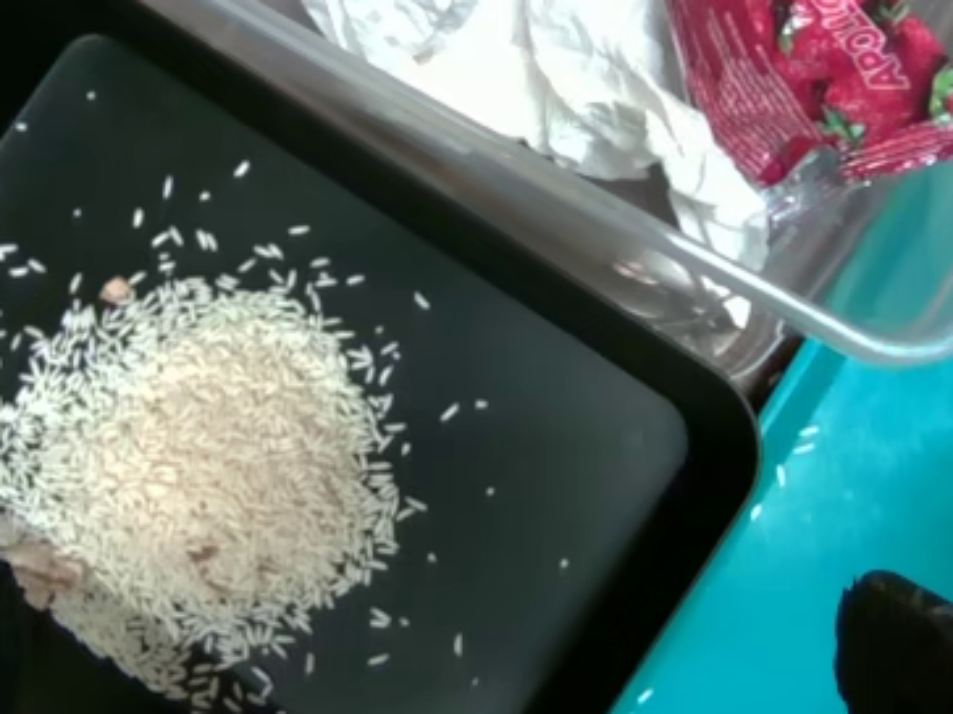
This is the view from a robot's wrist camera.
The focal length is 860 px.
Q: in the gripper's own frame, how should the end effector translate to align with the black tray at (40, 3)?
A: right: 128 millimetres; down: 38 millimetres
B: left: 128 millimetres; up: 38 millimetres
C: right: 128 millimetres; up: 38 millimetres
D: left: 128 millimetres; down: 38 millimetres

B

Is the gripper lined up with the red wrapper to within 50 millimetres?
A: Yes
B: No

B

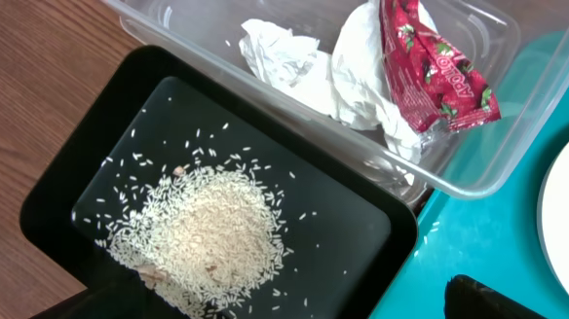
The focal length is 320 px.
Q: in the gripper's own frame, how should the end effector translate to align with the black tray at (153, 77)?
A: right: 130 millimetres; up: 26 millimetres
B: right: 130 millimetres; down: 26 millimetres
C: left: 130 millimetres; up: 26 millimetres
D: left: 130 millimetres; down: 26 millimetres

C

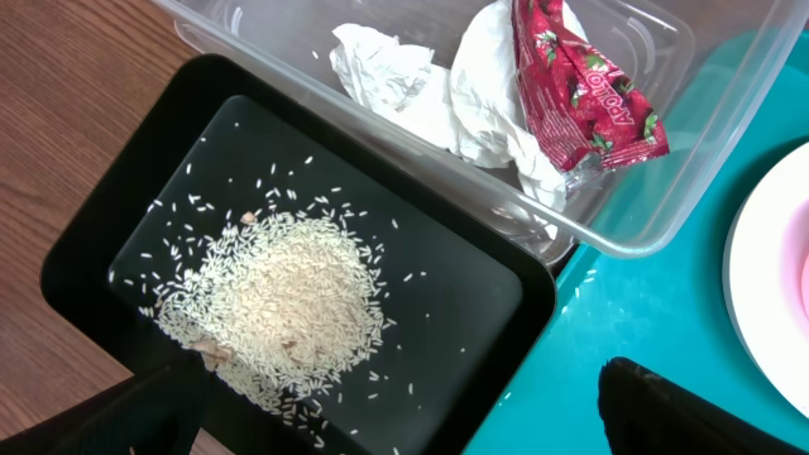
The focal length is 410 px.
Q: in the gripper's own frame, how should the end effector translate to align with the red wrapper?
A: right: 95 millimetres; down: 32 millimetres
B: right: 95 millimetres; up: 32 millimetres
C: left: 95 millimetres; down: 32 millimetres
D: left: 95 millimetres; up: 32 millimetres

B

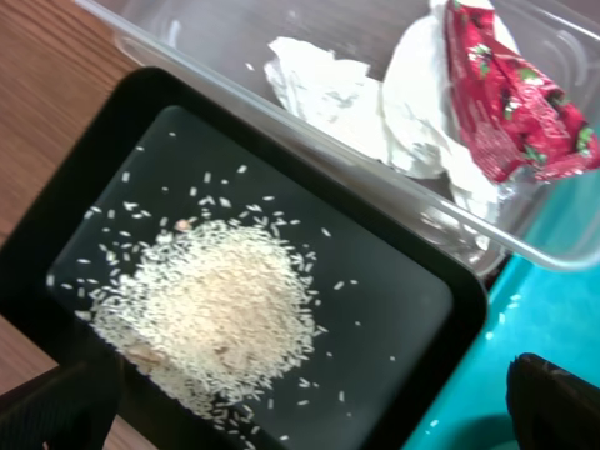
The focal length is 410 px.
Q: in the gripper's own frame, how should the end effector translate to align with the red wrapper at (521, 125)?
A: left: 106 millimetres; up: 27 millimetres
B: left: 106 millimetres; down: 27 millimetres
C: right: 106 millimetres; up: 27 millimetres
D: right: 106 millimetres; down: 27 millimetres

C

